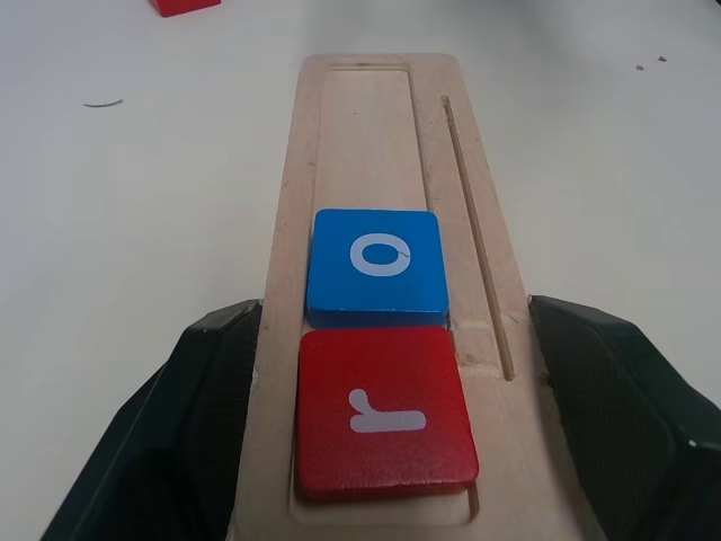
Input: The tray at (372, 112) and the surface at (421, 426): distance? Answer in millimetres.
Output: 111 mm.
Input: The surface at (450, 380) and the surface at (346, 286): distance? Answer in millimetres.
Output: 29 mm.
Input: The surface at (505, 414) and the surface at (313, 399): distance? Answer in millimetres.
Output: 39 mm.
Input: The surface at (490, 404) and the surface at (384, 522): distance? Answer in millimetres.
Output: 31 mm.
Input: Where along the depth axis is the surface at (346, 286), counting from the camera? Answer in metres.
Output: 0.097 m.
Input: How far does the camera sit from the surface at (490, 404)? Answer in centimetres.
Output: 9.1 cm.
